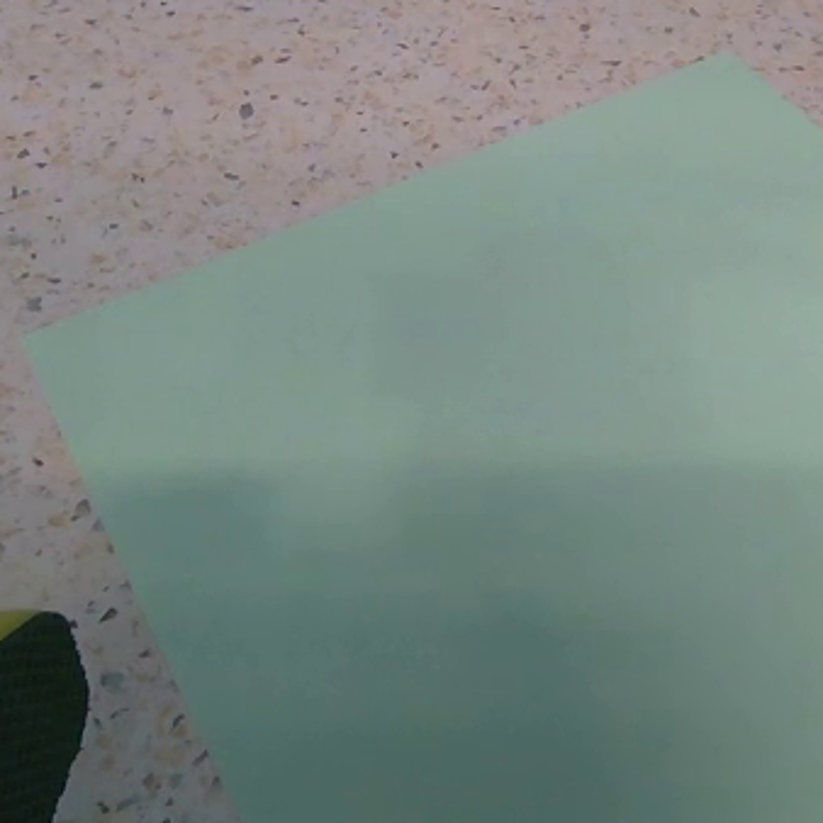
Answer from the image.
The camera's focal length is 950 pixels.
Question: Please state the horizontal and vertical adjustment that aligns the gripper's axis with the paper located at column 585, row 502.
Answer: Right 0.010 m, down 0.038 m

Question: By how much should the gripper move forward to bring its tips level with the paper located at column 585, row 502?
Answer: Roughly 0.075 m

